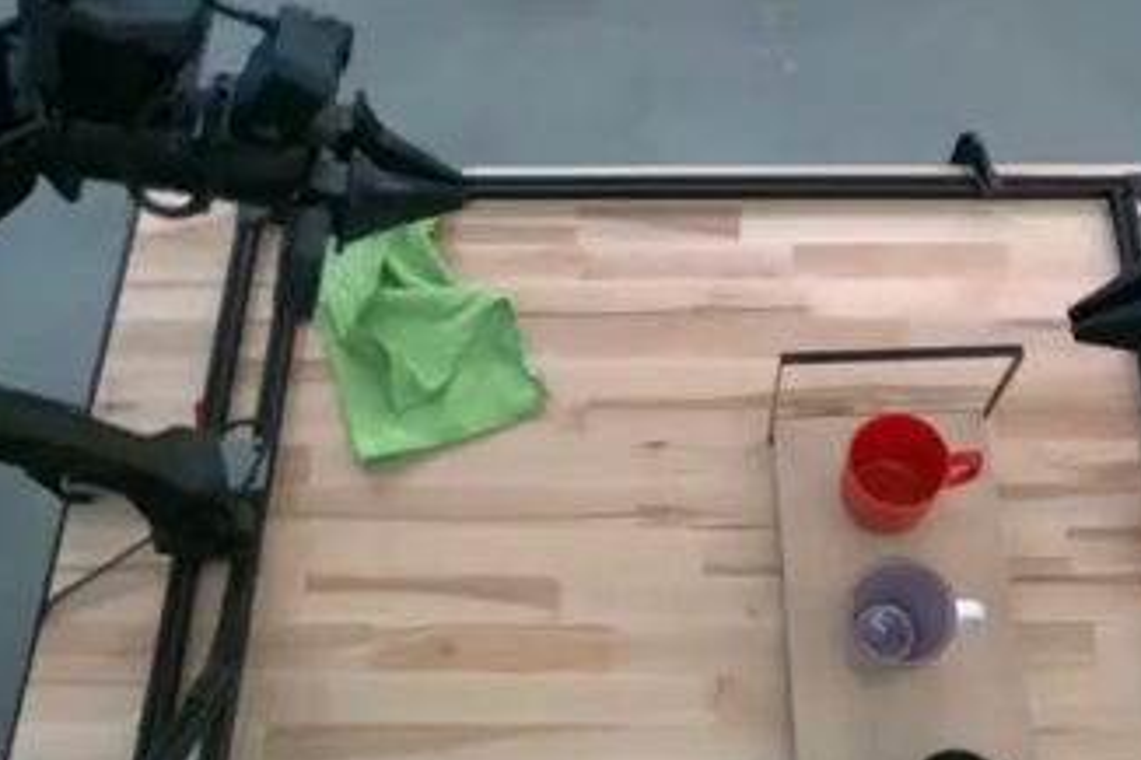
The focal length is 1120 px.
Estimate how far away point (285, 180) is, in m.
0.580
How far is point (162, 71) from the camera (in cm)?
52.4
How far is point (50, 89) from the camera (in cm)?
51.8
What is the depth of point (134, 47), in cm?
49.9
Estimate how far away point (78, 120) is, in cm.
54.3
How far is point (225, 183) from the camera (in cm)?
57.4
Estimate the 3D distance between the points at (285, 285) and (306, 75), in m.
0.102
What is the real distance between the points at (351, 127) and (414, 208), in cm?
5.5
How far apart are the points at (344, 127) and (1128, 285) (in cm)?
44.7
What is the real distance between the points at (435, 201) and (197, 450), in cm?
42.4
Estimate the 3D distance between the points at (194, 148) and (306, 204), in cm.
6.7
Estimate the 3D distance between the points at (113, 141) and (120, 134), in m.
0.005
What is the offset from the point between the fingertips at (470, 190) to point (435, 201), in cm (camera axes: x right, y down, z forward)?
-1.7, 0.8, -1.6
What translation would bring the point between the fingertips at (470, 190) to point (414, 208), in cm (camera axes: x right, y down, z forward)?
-2.8, 1.2, -1.7
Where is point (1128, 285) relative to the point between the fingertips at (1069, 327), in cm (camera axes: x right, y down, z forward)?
2.9, -2.4, -1.4
